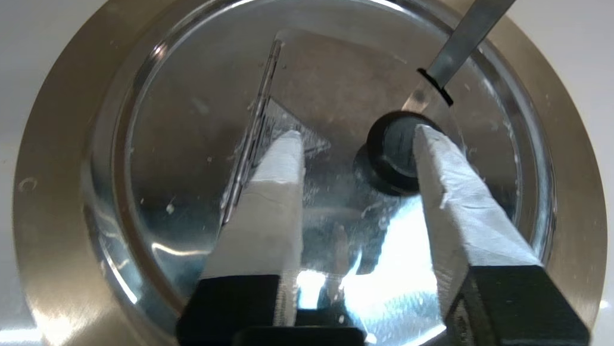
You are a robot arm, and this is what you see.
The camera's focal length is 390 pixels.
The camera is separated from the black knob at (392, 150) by 189mm.
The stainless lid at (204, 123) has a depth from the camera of 206mm.
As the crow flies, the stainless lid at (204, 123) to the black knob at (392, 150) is 99mm.
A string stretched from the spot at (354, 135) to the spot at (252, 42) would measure 82mm.
